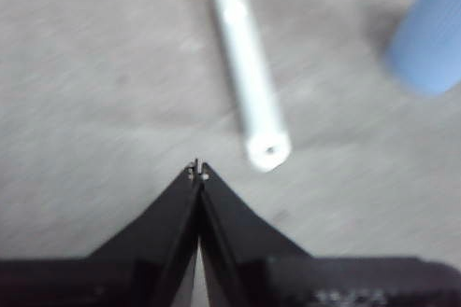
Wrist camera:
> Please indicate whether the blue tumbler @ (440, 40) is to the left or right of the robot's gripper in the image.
Right.
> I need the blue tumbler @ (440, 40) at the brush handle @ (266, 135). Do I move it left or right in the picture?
Left.
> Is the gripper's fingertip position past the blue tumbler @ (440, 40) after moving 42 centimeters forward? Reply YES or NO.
YES.
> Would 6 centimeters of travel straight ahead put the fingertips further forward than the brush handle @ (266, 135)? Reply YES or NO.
NO.
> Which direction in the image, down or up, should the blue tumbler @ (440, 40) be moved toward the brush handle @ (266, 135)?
Down.
